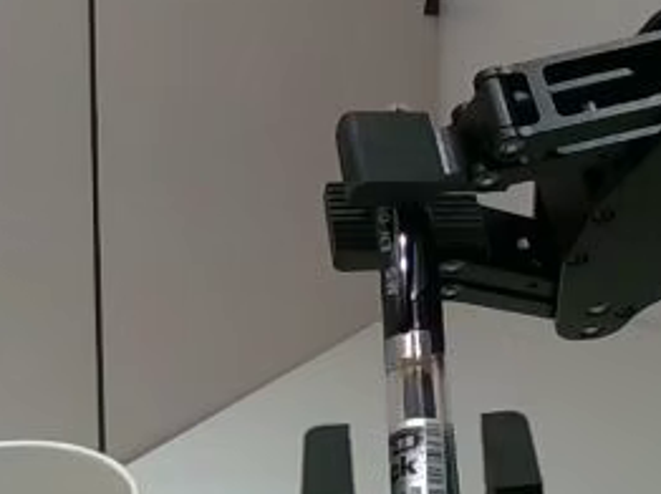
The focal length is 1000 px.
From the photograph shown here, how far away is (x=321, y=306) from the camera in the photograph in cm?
74.6

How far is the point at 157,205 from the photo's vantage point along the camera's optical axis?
1.848ft

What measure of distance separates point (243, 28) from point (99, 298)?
184 mm

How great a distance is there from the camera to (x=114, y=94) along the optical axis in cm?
51.6

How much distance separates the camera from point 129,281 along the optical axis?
1.817 ft

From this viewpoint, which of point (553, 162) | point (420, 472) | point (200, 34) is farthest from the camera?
point (200, 34)

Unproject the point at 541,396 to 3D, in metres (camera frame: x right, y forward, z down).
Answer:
(0.146, 0.698, 0.102)

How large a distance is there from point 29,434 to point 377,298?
1.200 feet

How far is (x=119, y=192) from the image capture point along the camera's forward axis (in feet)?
1.75

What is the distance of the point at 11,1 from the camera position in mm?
447

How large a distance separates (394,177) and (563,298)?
0.06 m

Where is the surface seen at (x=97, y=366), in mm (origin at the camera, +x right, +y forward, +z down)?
(-123, 546, 62)

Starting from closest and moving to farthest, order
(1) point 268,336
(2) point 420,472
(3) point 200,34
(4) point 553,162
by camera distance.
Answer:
(2) point 420,472, (4) point 553,162, (3) point 200,34, (1) point 268,336

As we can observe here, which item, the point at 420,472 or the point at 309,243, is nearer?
the point at 420,472

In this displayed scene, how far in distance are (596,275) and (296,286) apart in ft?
1.60

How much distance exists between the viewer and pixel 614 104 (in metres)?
0.19

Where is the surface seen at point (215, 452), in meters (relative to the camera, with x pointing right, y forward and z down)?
(-0.065, 0.592, 0.116)

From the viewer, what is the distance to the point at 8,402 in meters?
0.49

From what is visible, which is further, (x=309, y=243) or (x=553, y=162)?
(x=309, y=243)

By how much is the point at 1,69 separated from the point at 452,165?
0.31 meters

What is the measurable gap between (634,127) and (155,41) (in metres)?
0.39

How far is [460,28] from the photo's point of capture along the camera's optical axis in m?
0.81
